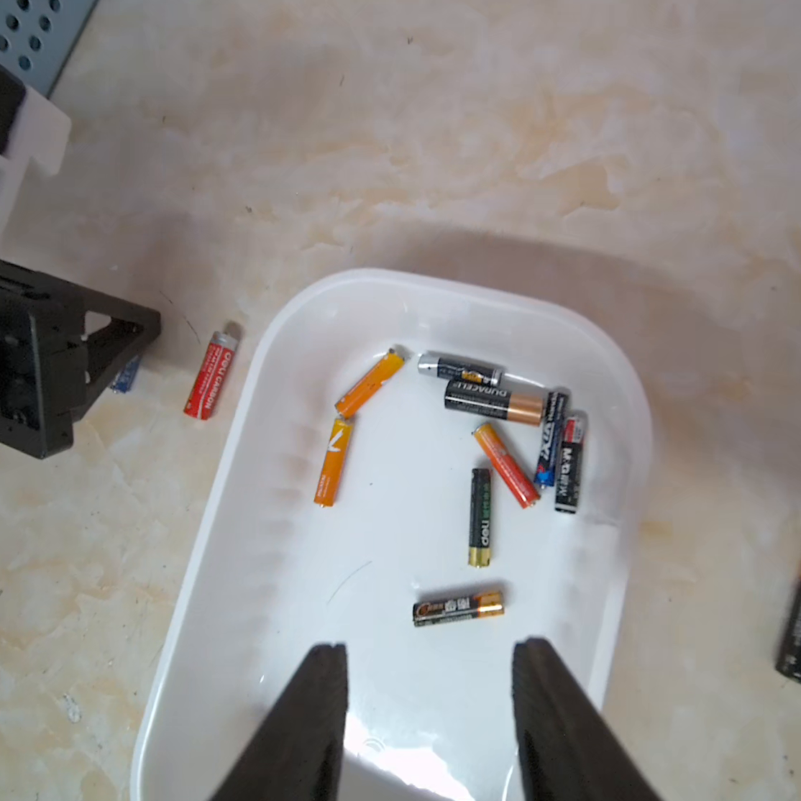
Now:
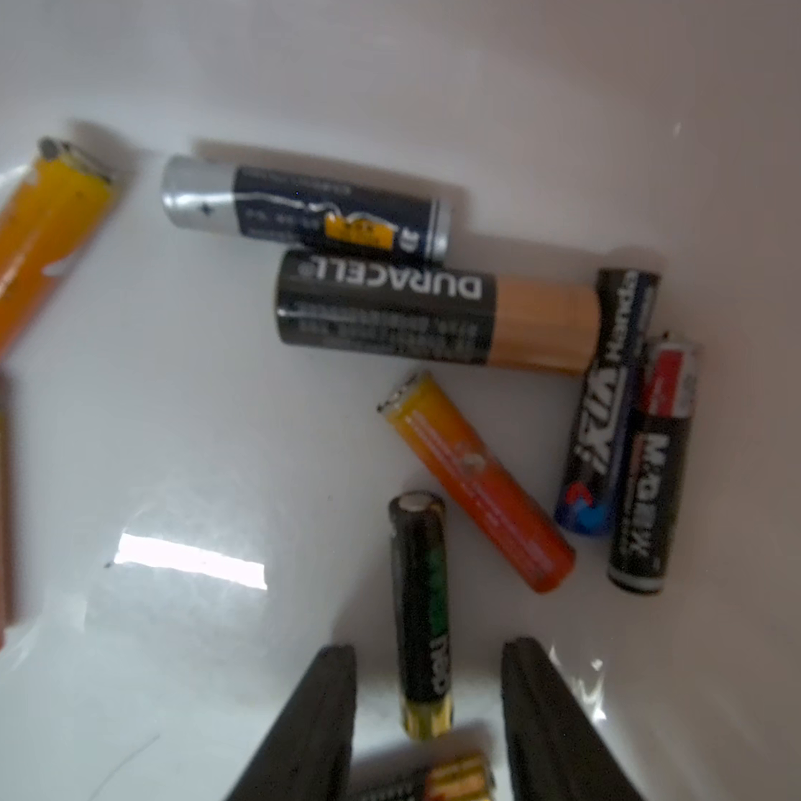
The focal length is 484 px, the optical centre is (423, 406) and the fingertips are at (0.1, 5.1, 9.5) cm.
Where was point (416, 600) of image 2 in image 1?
[478, 501]
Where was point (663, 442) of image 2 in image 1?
[570, 451]
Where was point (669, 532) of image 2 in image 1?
[576, 488]
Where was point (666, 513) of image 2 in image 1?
[574, 480]
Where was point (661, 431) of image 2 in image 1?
[569, 447]
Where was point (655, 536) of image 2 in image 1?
[569, 488]
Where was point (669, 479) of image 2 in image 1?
[574, 466]
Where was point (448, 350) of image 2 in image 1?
[494, 413]
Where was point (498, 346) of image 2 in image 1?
[510, 412]
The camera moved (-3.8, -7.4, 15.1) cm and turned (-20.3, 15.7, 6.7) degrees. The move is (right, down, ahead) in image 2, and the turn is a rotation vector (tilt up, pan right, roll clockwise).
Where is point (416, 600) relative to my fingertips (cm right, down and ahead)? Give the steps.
In image 1: (478, 501)
Lens distortion: small
Without the rotation = (478, 501) rotated by (20.3, -15.7, -6.7) degrees = (344, 328)
Disparity in y = 328 - 600 = -272 px
Pixels from centre = 328 - 406 = -78 px
Depth = (focal length * move down - pixels from centre * move ahead) / disparity = (484 * (-7.4) - (-78) * 15.1) / (-272) = (-3581.6 - (-1177.8)) / (-272) = -2403.8 / (-272) = 8.8 cm
Right of the camera ≈ -0.1 cm
Down from the camera ≈ 3.3 cm
Offset = (right, down, depth) - fingertips = (-0.1, 3.3, 8.8) - (0.1, 5.1, 9.5) = (-0.2, -1.8, -0.7) cm
Is that point where the fingertips would close? no
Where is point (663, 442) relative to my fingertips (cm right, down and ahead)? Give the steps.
In image 1: (570, 451)
Lens distortion: small
Without the rotation = (570, 451) rotated by (20.3, -15.7, -6.7) degrees = (429, 268)
Disparity in x = 429 - 663 = -234 px
Pixels from centre = 429 - 423 = 6 px
Depth = (focal length * move right - pixels from centre * move ahead) / disparity = (484 * (-3.8) - 6 * 15.1) / (-234) = (-1839.2 - 90.6) / (-234) = -1929.8 / (-234) = 8.2 cm
Right of the camera = (x - centre x) * depth / focal length = (663 - 423) * 8.2 / 484 = 4.1 cm
Down from the camera = (y - centre y) * depth / focal length = (442 - 406) * 8.2 / 484 = 0.6 cm
Offset = (right, down, depth) - fingertips = (4.1, 0.6, 8.2) - (0.1, 5.1, 9.5) = (4.0, -4.5, -1.3) cm
Is that point where the fingertips would close? no
